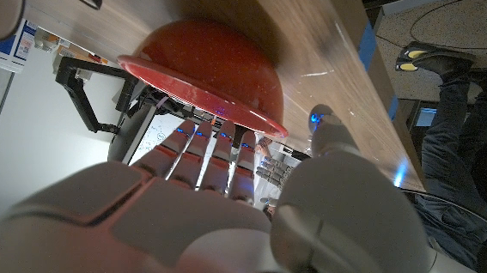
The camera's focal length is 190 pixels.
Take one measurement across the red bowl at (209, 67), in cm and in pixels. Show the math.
Real size ≈ 10.8 cm
Opposite edges: (146, 37), (282, 98)
Size in pixels = √((282 - 146)² + (98 - 37)²) = 149 px
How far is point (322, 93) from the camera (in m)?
0.199
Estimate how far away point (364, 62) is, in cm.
13.1
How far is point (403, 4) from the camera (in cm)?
96.9
